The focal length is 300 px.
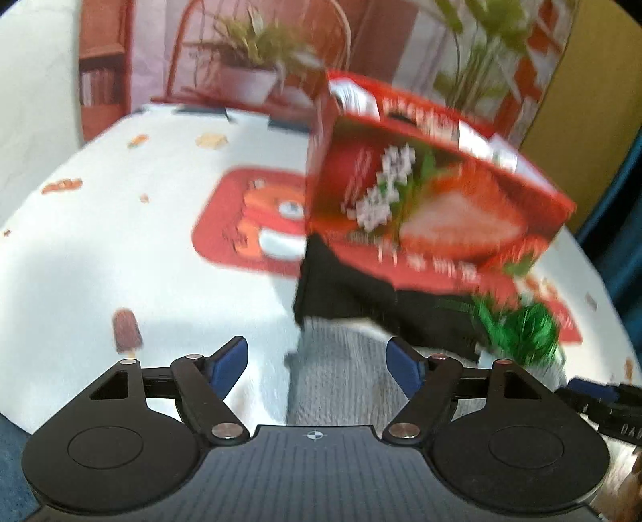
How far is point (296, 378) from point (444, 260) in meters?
0.219

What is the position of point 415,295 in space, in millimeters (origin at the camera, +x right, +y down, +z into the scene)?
(82, 23, 234)

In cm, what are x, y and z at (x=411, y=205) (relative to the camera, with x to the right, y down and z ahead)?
(8.8, -5.7, 26.1)

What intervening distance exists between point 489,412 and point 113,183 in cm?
38.2

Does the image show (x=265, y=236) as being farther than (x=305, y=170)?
No

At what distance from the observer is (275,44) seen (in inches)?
20.05

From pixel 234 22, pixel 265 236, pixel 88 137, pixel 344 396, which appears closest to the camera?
pixel 344 396

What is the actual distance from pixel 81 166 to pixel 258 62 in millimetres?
449

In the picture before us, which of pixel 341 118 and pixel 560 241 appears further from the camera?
pixel 560 241

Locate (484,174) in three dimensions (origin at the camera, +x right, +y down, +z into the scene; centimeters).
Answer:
(15.4, -8.5, 23.1)

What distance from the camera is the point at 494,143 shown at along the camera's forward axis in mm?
398

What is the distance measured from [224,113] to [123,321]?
0.450m

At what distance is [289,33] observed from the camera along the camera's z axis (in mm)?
491

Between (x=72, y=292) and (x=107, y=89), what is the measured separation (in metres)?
0.704

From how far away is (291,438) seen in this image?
57mm

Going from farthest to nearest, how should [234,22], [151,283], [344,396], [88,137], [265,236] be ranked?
[88,137]
[234,22]
[265,236]
[151,283]
[344,396]

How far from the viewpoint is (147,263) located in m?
0.219

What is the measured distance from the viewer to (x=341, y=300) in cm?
22.3

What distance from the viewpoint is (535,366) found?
206 millimetres

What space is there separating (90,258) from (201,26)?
0.593 m

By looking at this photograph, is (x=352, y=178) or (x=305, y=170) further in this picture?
(x=305, y=170)

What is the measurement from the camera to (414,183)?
9.63 inches

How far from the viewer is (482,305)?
24.0cm
